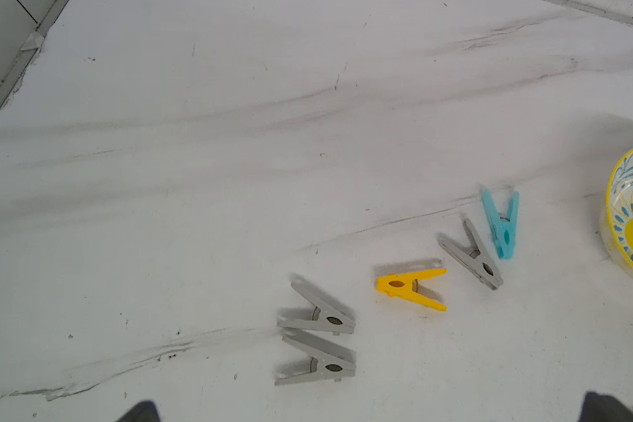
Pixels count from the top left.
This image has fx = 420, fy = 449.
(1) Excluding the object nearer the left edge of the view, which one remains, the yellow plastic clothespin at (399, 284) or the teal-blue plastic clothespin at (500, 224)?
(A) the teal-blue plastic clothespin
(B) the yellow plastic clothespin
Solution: A
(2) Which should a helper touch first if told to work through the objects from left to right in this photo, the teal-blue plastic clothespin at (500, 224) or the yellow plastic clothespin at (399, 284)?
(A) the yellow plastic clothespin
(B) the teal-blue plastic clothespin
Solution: A
